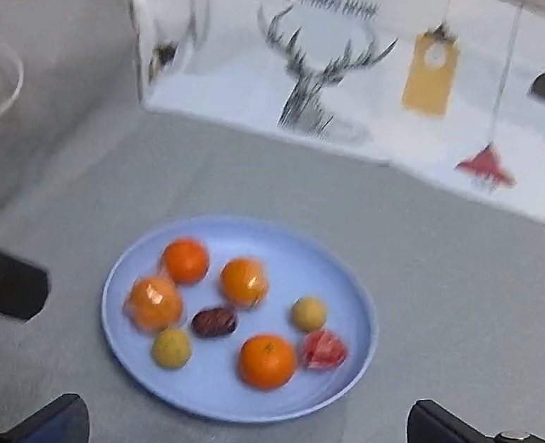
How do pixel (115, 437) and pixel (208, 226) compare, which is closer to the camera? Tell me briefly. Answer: Closer: pixel (115, 437)
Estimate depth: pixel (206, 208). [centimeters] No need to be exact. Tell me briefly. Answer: I'd estimate 49cm.
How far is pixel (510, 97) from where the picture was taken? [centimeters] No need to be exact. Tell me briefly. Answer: 64cm.
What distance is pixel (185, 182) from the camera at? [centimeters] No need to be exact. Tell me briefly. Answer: It's 52cm away.
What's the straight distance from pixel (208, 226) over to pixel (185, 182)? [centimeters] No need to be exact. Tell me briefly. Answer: 10cm or so.
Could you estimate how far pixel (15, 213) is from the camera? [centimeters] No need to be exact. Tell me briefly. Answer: Approximately 43cm.
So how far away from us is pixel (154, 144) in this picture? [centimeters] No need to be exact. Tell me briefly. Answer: I'd say 57cm.
